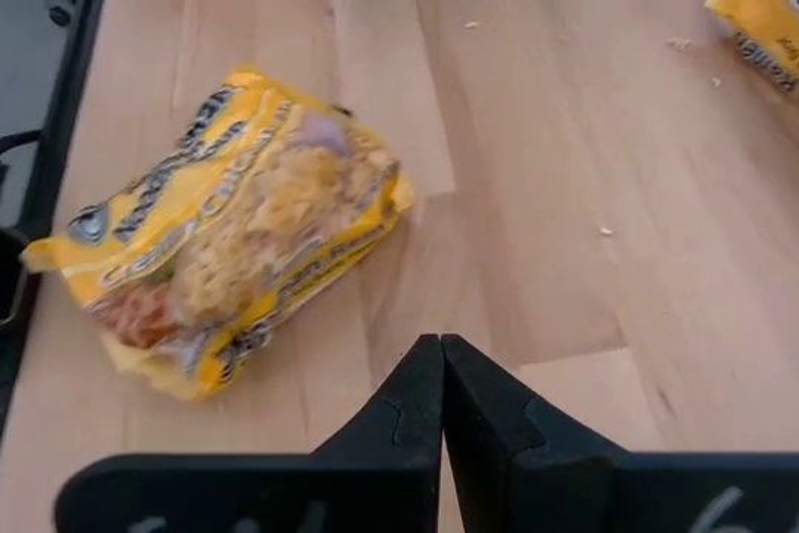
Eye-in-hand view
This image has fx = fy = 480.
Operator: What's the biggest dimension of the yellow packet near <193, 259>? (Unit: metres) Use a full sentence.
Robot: A ruler laid along the yellow packet near <193, 259> would read about 0.121 metres.
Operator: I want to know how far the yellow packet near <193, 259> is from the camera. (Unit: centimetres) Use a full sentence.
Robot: The yellow packet near <193, 259> sits 16.5 centimetres from the camera.
